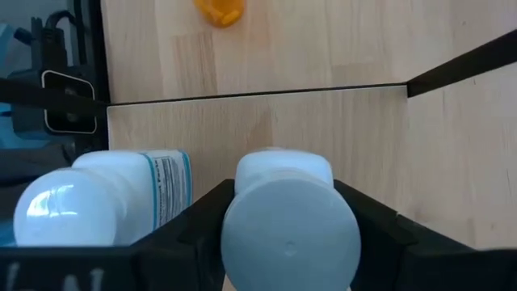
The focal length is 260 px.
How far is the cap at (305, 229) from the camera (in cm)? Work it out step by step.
Physical span ≈ 3.7 cm
Endpoints: (221, 231), (358, 229)
Span in pixels = √((358 − 221)² + (231 − 229)²) = 137 px
Depth = focal length × physical span ÷ span in pixels = 260 × 3.7 ÷ 137 = 7.0 cm
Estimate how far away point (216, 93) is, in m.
0.218
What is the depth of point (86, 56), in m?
0.222
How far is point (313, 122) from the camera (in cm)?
16.7
